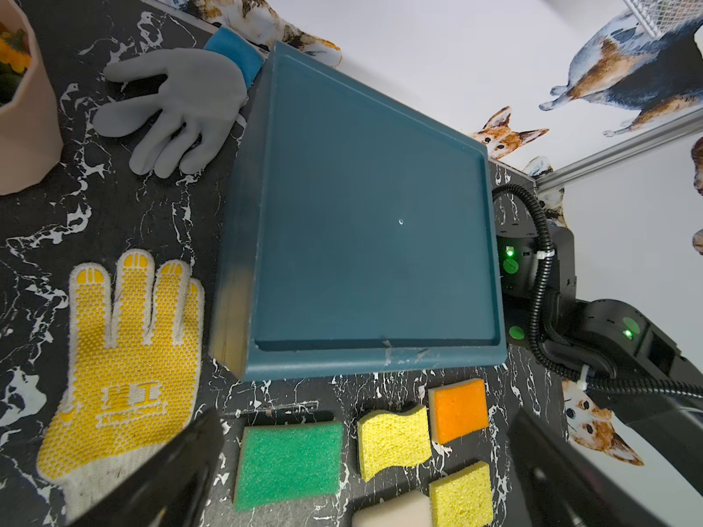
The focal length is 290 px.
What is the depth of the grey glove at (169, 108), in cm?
32.8
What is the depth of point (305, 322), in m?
0.154
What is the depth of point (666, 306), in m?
0.598
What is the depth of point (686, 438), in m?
0.227
